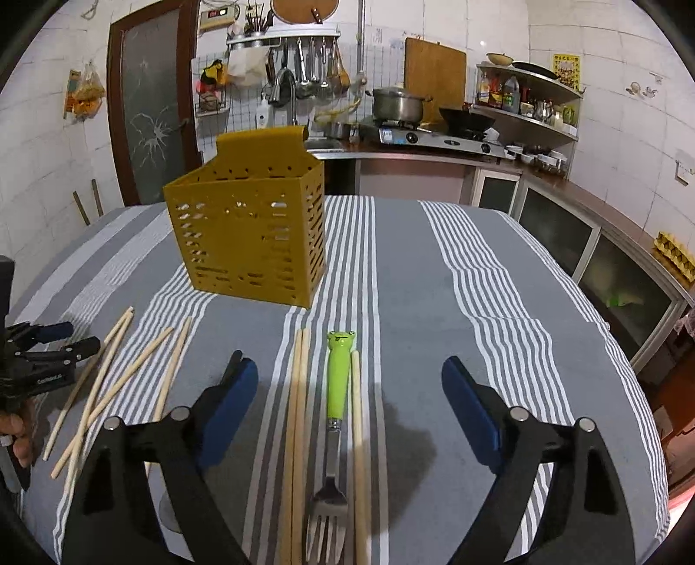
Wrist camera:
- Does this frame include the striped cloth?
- yes
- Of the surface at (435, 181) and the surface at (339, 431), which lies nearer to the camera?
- the surface at (339, 431)
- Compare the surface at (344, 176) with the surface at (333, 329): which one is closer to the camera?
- the surface at (333, 329)
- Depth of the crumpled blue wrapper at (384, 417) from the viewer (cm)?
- not in the image
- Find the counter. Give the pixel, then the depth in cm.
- (499, 304), 26.9 centimeters
